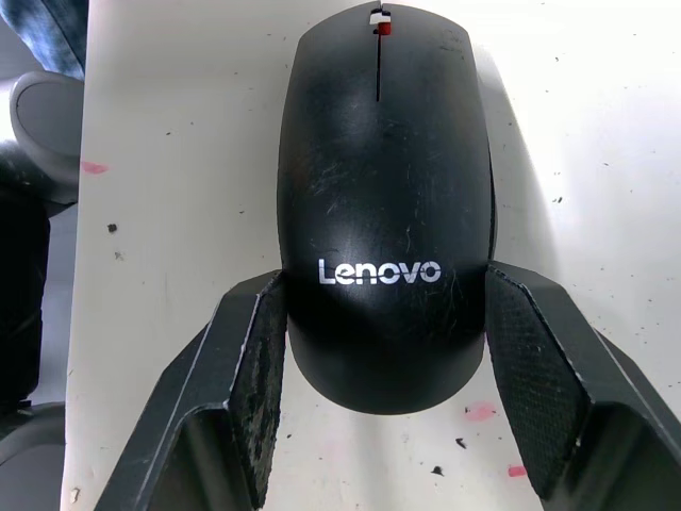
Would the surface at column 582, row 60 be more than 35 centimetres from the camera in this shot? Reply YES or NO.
NO
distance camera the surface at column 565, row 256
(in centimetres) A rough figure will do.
The surface at column 565, row 256 has a depth from the camera of 13 centimetres.
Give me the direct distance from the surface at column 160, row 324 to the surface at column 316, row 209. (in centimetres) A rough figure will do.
Between the surface at column 160, row 324 and the surface at column 316, row 209, the distance is 7 centimetres.
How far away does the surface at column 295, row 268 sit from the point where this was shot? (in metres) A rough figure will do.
The surface at column 295, row 268 lies at roughly 0.09 metres from the camera.
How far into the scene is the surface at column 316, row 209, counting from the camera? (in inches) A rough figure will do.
Along the camera's viewing axis, the surface at column 316, row 209 is 4 inches out.
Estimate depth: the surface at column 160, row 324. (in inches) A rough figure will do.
The depth of the surface at column 160, row 324 is 5 inches.
